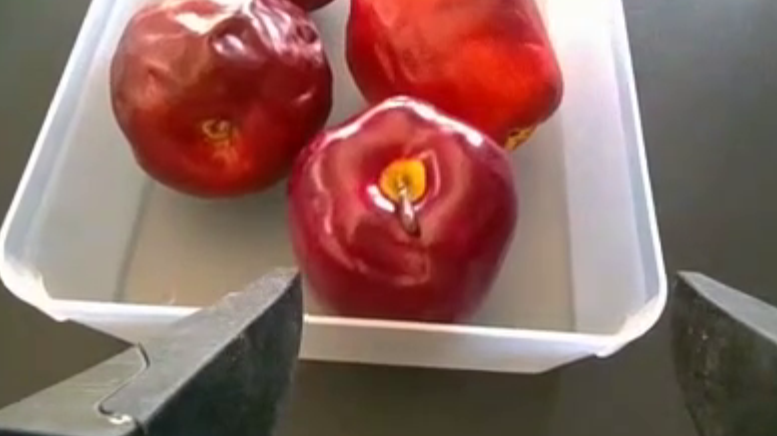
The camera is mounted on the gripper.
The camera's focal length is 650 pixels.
Teleop here, how wide is the dark red apple located at (401, 187) so I can set the jaws?
=> 2.6 in.
From the tray located at (121, 253), how far is the dark red apple located at (401, 187)?
=> 4.9 in.
Along the viewing direction, how far away is the dark red apple located at (401, 187)?
=> 7.0 in.
